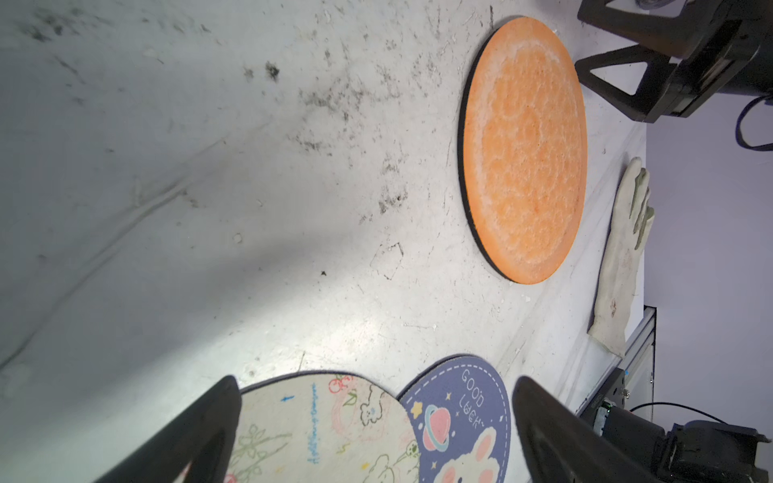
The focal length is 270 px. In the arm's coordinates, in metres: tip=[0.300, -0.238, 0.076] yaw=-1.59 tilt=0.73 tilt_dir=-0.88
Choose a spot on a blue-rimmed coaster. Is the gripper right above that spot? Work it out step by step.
Blue-rimmed coaster: at (455, 401)
Going straight down, the gripper lands at: (320, 337)
Error right in the image ≈ 0.107 m
Error up in the image ≈ -0.069 m
Image right, in the arm's axes = (cos(yaw), sin(yaw)) = (cos(-1.59), sin(-1.59)) = (-0.019, -1.000)
Image up, in the arm's axes = (-sin(yaw), cos(yaw)) = (1.000, -0.019)
Move = error right × image right + error up × image up = 0.107 × (-0.019, -1.000) + (-0.069) × (1.000, -0.019) = (-0.071, -0.106) m
New position = tip + move = (0.300, -0.238) + (-0.071, -0.106) = (0.229, -0.344) m
Length of the move = √((-0.071)² + (-0.106)²) = 0.128 m
Lined up (within 0.02 m)? 0.128 ≥ 0.02, so no
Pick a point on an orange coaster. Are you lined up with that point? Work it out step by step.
Orange coaster: at (521, 149)
Going straight down, the gripper lands at: (320, 337)
Error right in the image ≈ 0.176 m
Error up in the image ≈ 0.117 m
Image right, in the arm's axes = (cos(yaw), sin(yaw)) = (cos(-1.59), sin(-1.59)) = (-0.019, -1.000)
Image up, in the arm's axes = (-sin(yaw), cos(yaw)) = (1.000, -0.019)
Move = error right × image right + error up × image up = 0.176 × (-0.019, -1.000) + 0.117 × (1.000, -0.019) = (0.114, -0.178) m
New position = tip + move = (0.300, -0.238) + (0.114, -0.178) = (0.414, -0.416) m
Length of the move = √(0.114² + (-0.178)²) = 0.211 m
Lined up (within 0.02 m)? 0.211 ≥ 0.02, so no
